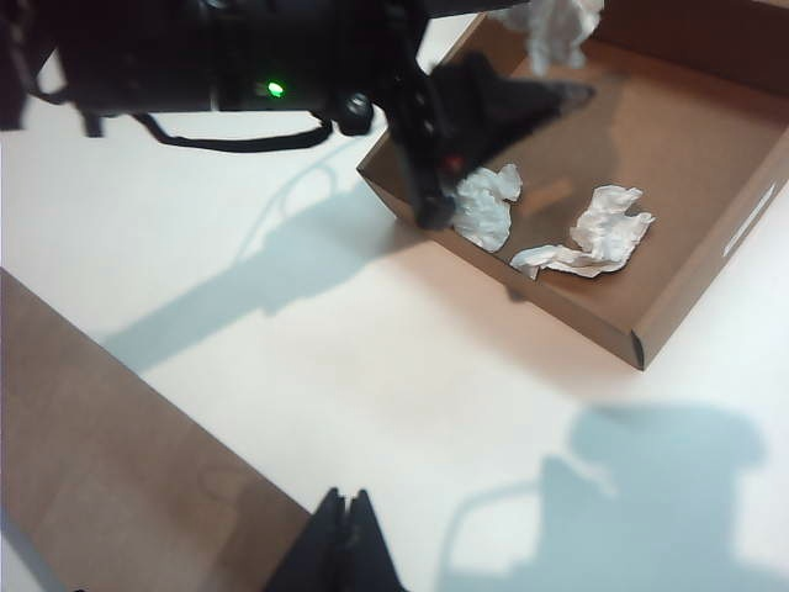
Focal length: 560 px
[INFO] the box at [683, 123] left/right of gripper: right
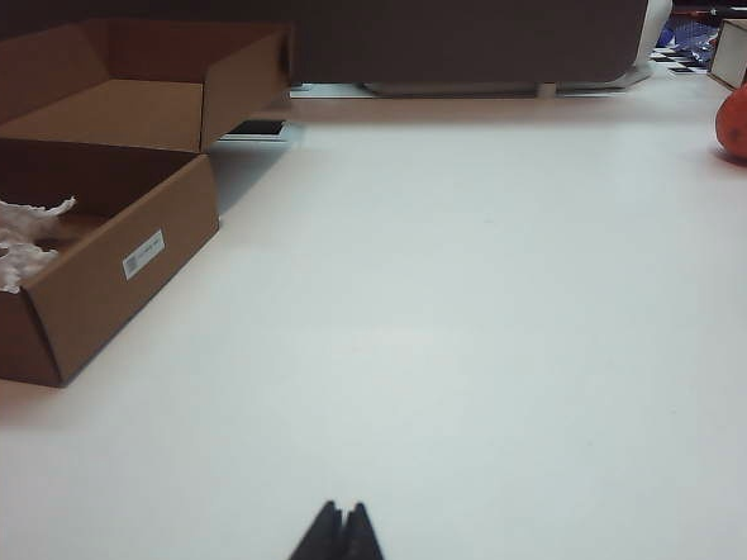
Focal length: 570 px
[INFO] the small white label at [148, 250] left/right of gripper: left
